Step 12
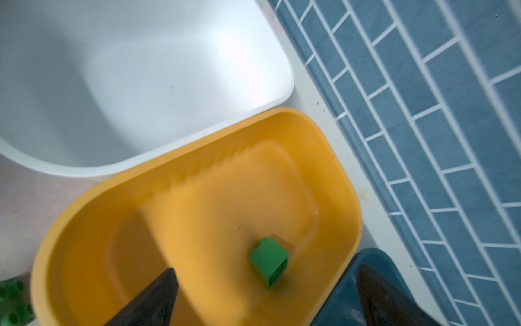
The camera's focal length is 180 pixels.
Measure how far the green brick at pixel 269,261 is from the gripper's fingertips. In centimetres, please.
about 9.8 centimetres
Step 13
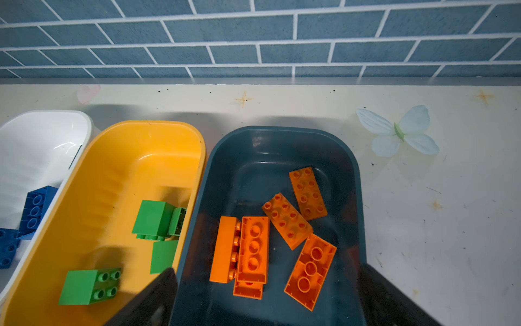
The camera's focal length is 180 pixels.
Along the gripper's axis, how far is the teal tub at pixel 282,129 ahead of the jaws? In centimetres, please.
about 15.0 centimetres
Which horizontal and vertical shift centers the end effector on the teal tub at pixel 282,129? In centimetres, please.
right 2.3 centimetres, then up 3.0 centimetres
